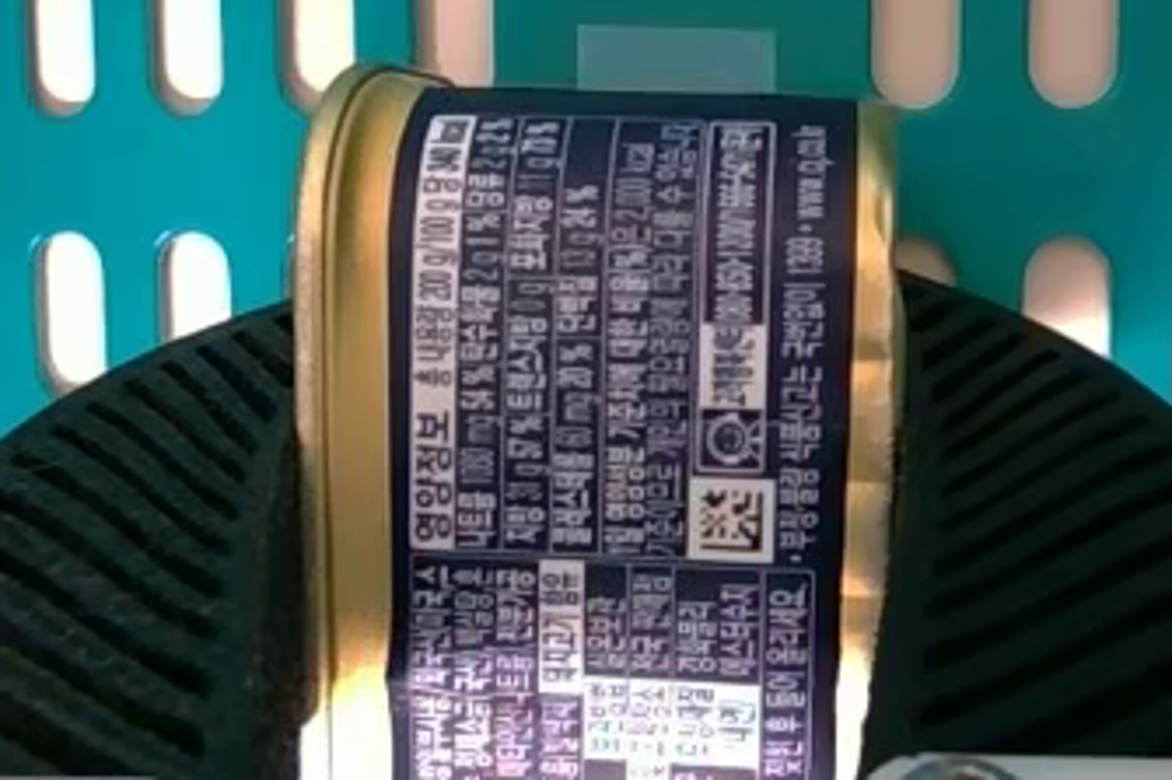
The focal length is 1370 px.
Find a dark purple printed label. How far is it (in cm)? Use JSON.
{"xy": [634, 645], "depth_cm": 11.2}
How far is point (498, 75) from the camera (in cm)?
16.9
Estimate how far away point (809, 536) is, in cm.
11.0
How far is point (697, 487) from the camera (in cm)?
11.1
